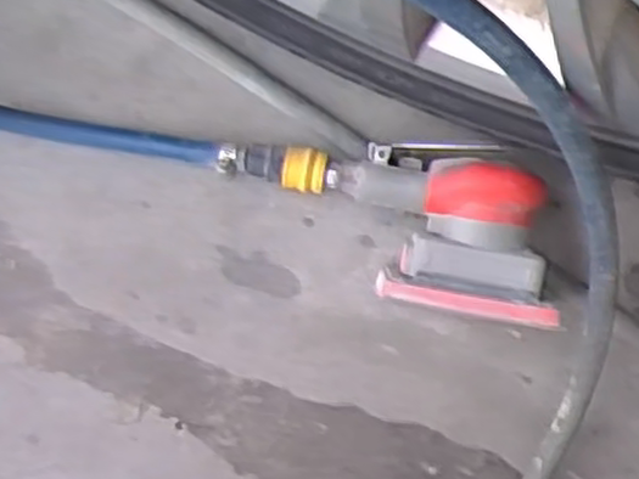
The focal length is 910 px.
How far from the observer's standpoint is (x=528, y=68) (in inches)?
14.23

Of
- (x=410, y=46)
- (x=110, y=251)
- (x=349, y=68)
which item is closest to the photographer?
(x=410, y=46)

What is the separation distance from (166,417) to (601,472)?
0.269 m

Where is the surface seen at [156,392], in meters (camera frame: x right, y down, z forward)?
(-0.095, 0.090, 0.538)

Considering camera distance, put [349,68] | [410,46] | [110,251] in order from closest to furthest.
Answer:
[410,46], [349,68], [110,251]

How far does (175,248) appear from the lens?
1.753 feet

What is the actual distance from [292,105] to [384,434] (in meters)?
0.205

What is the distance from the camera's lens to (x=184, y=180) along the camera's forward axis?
0.541 meters

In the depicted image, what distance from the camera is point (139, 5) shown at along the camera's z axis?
1.742ft

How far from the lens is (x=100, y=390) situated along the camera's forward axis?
53.3 centimetres

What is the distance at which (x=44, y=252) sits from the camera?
53.0 cm

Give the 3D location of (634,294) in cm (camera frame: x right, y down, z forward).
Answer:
(19.5, 3.4, 55.4)

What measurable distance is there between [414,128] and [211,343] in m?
0.183

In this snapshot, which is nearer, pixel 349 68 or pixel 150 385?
pixel 349 68

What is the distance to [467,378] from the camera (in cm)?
55.8

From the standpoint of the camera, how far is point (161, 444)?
53.7 cm

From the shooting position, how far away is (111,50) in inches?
21.09

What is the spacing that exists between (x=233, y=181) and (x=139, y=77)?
0.082 meters

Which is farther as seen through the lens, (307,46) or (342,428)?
(342,428)

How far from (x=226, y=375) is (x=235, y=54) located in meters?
0.190

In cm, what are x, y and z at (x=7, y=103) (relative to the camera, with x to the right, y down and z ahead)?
(-17.8, -7.8, 52.9)

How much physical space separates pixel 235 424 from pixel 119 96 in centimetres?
20.6

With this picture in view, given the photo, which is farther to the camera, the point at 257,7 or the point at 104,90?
the point at 104,90
